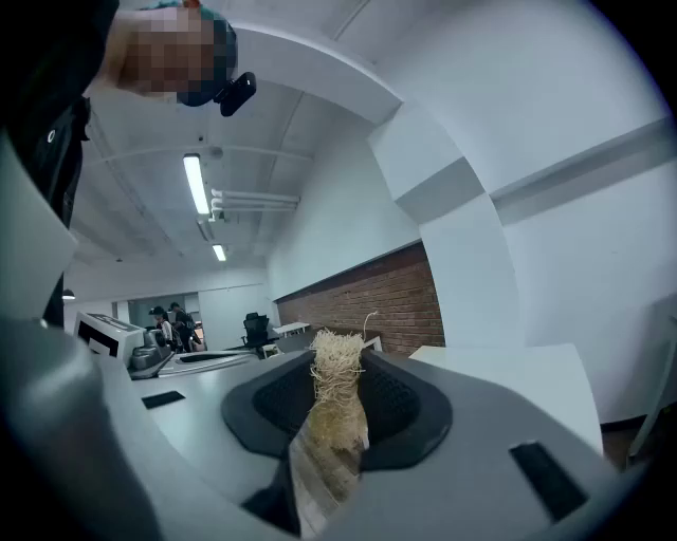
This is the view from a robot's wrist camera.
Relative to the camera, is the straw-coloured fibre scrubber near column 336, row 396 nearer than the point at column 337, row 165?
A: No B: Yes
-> B
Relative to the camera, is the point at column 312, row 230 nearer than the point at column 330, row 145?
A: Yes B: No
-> B
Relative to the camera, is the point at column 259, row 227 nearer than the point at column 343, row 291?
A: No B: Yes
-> A
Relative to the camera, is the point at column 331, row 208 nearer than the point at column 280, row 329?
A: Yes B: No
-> A
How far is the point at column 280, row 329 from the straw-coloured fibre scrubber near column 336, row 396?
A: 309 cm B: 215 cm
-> A
